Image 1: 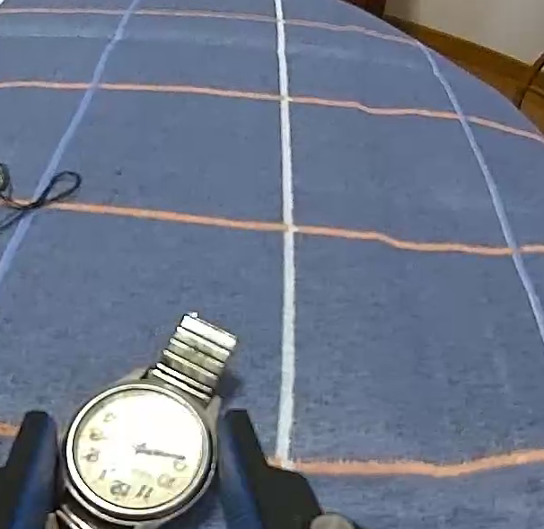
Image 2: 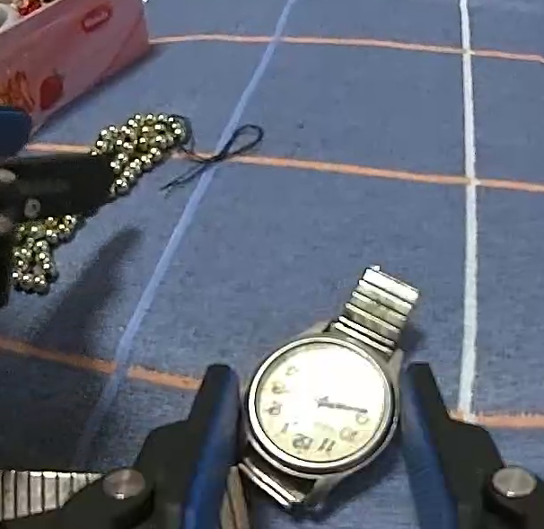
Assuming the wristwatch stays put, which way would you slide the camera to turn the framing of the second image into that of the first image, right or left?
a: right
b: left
a
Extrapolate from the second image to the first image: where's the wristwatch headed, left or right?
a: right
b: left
b
